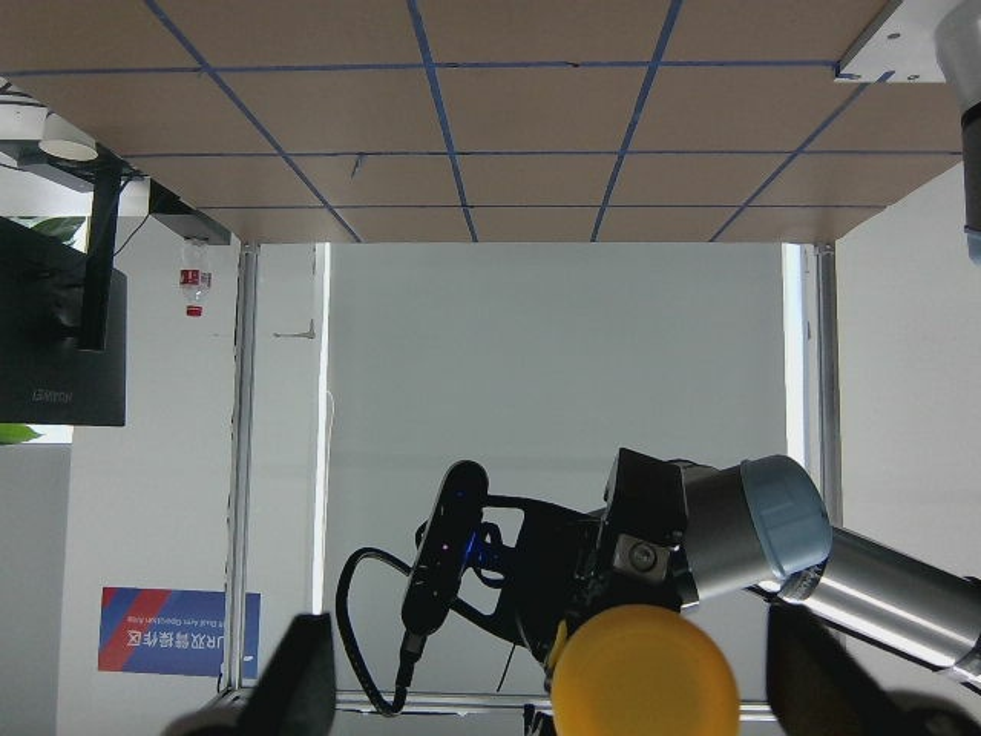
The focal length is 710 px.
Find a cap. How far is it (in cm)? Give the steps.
Location: (644, 670)
Endpoints: (555, 670), (730, 670)
Size in the image = 730 − 555 = 175 px
True size ≈ 4.6 cm
Depth = focal length × true size ÷ size in the image = 710 × 4.6 ÷ 175 = 18.7 cm
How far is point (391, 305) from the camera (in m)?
2.634
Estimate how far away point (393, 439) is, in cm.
259.4
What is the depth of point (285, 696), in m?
0.115
